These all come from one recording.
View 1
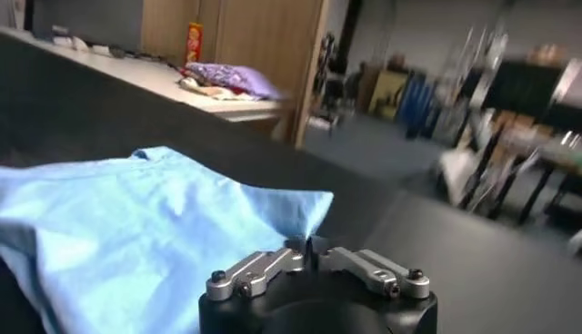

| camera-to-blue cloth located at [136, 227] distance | 270mm. |
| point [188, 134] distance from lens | 553mm. |
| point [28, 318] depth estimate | 176mm. |
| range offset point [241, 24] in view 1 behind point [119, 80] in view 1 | 603mm. |
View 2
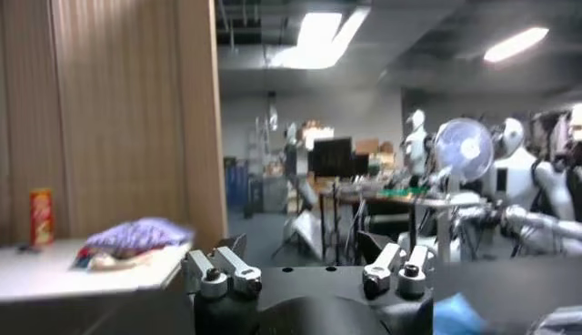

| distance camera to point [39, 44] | 1281mm. |
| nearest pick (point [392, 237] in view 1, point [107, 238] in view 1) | Point [107, 238] in view 1. |
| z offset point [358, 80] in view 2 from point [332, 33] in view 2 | 1643mm. |
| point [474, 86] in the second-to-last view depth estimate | 2493mm. |
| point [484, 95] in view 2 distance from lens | 6748mm. |
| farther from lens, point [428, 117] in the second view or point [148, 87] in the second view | Point [428, 117] in the second view. |
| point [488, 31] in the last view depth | 5472mm. |
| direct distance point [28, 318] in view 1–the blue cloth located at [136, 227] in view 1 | 101mm. |
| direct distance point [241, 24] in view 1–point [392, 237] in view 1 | 1391mm. |
